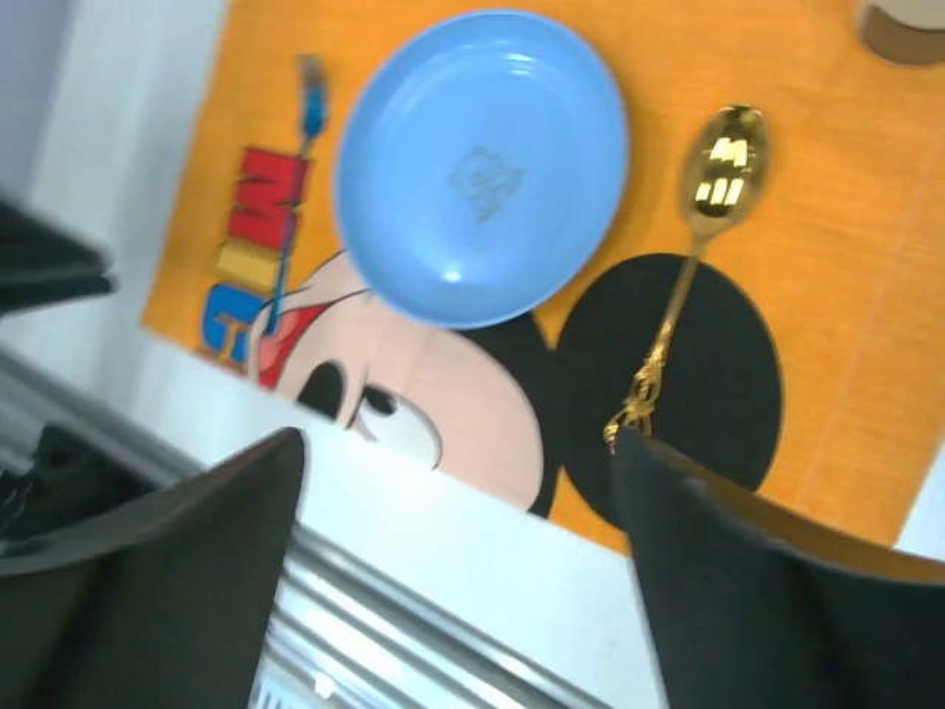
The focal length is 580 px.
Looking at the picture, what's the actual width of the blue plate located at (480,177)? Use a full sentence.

The width across the blue plate located at (480,177) works out to 19.8 cm.

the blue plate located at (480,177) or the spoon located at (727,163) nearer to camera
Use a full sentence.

The nearer to the camera, of the blue plate located at (480,177) and the spoon located at (727,163), is the spoon.

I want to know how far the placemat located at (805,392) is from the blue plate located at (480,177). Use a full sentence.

Measured point to point, the placemat located at (805,392) and the blue plate located at (480,177) are 23.3 cm apart.

